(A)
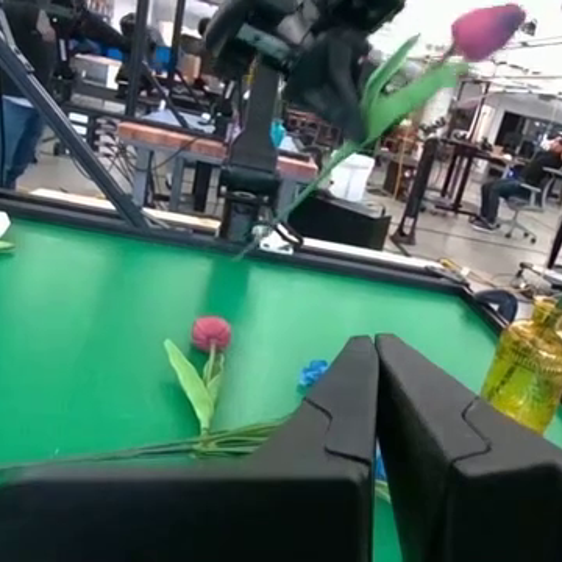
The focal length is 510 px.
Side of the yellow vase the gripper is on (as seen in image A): left
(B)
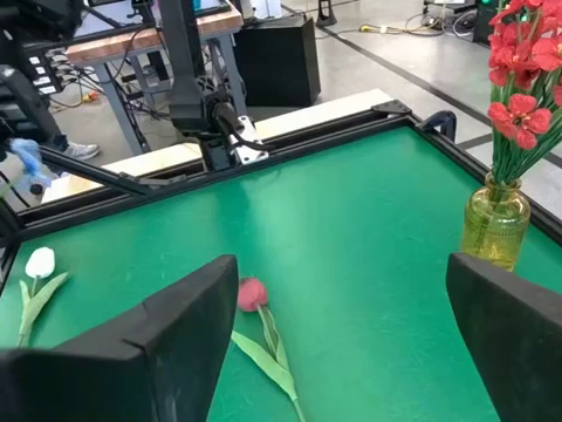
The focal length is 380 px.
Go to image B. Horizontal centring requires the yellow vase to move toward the left.
